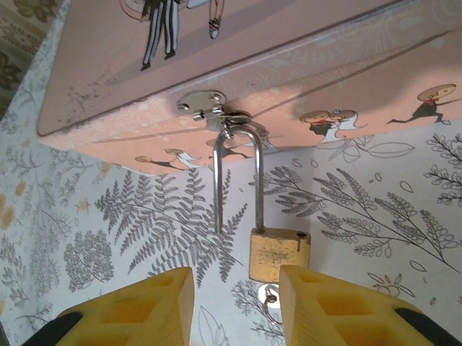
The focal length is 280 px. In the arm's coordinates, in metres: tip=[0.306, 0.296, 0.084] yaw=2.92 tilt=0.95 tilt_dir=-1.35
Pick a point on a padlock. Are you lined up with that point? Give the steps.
Padlock: pixel (275, 246)
Going straight down, the gripper lands at: (302, 281)
Offset right in the image ≈ -0.004 m
Offset up in the image ≈ 0.015 m
Image right, in the arm's axes = (cos(yaw), sin(yaw)) = (cos(2.92), sin(2.92)) = (-0.976, 0.220)
Image up, in the arm's axes = (-sin(yaw), cos(yaw)) = (-0.220, -0.976)
Move = offset right · image right + offset up · image up = -0.004 · (-0.976, 0.220) + 0.015 · (-0.220, -0.976) = (0.001, -0.016) m
Target = tip + move = (0.306, 0.296) + (0.001, -0.016) = (0.307, 0.280) m
Distance to move = √(0.001² + (-0.016)²) = 0.016 m
Lined up (within 0.02 m)? 0.016 < 0.02, so yes
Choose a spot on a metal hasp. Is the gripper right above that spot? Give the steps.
Metal hasp: pixel (233, 130)
Going straight down, the gripper lands at: (302, 281)
Offset right in the image ≈ -0.007 m
Offset up in the image ≈ 0.065 m
Image right, in the arm's axes = (cos(yaw), sin(yaw)) = (cos(2.92), sin(2.92)) = (-0.976, 0.220)
Image up, in the arm's axes = (-sin(yaw), cos(yaw)) = (-0.220, -0.976)
Move = offset right · image right + offset up · image up = -0.007 · (-0.976, 0.220) + 0.065 · (-0.220, -0.976) = (-0.007, -0.065) m
Target = tip + move = (0.306, 0.296) + (-0.007, -0.065) = (0.299, 0.231) m
Distance to move = √((-0.007)² + (-0.065)²) = 0.065 m
Lined up (within 0.02 m)? 0.065 ≥ 0.02, so no
